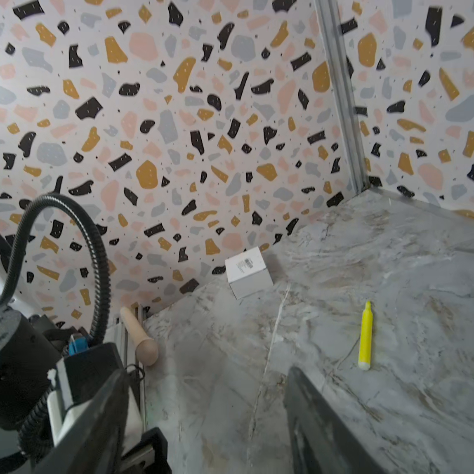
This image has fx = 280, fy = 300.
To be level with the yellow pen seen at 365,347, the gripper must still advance 0.241 meters.
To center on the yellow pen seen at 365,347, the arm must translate right.
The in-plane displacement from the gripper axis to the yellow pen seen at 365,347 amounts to 0.240 meters to the right and 0.258 meters down.
